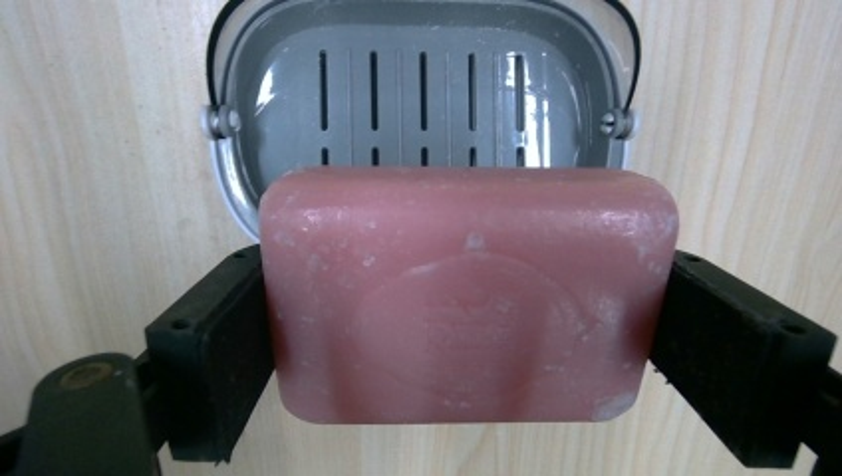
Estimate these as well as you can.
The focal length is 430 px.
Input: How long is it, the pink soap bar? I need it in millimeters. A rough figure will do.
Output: approximately 69 millimeters
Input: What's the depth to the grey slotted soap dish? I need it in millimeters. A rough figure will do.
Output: approximately 146 millimeters
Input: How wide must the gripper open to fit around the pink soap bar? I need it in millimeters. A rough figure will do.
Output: approximately 46 millimeters
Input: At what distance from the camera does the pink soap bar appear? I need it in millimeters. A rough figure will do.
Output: approximately 71 millimeters
